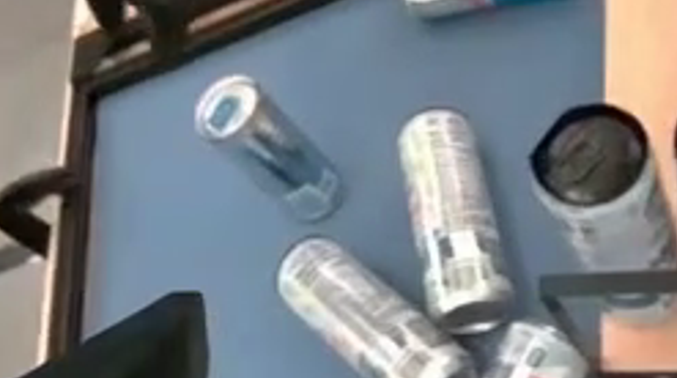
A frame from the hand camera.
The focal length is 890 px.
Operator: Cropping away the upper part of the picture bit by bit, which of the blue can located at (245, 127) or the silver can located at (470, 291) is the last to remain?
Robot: The silver can.
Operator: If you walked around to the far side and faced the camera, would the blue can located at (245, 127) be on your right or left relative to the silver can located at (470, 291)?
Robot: Right.
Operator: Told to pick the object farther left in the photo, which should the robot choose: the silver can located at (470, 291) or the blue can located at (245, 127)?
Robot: The blue can.
